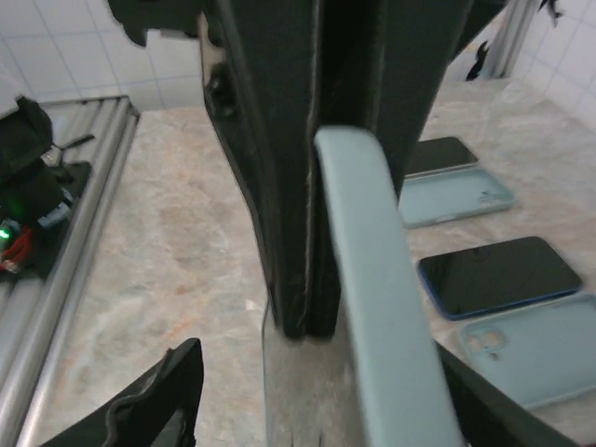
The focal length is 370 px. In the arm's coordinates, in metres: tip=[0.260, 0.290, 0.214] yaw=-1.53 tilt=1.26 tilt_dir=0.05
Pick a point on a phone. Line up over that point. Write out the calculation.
Phone: at (491, 278)
Where the gripper would land: (309, 357)
Gap right in the picture: about 0.175 m
Gap up in the picture: about 0.174 m
Picture right, in the arm's axes = (cos(yaw), sin(yaw)) = (cos(-1.53), sin(-1.53)) = (0.041, -0.999)
Picture up, in the arm's axes = (-sin(yaw), cos(yaw)) = (0.999, 0.041)
Move = gap right * picture right + gap up * picture up = 0.175 * (0.041, -0.999) + 0.174 * (0.999, 0.041) = (0.181, -0.168) m
Target = tip + move = (0.260, 0.290) + (0.181, -0.168) = (0.441, 0.122) m
Length of the move = sqrt(0.181^2 + (-0.168)^2) = 0.247 m
Lined up before moving (within 0.02 m)? 0.247 >= 0.02, so no
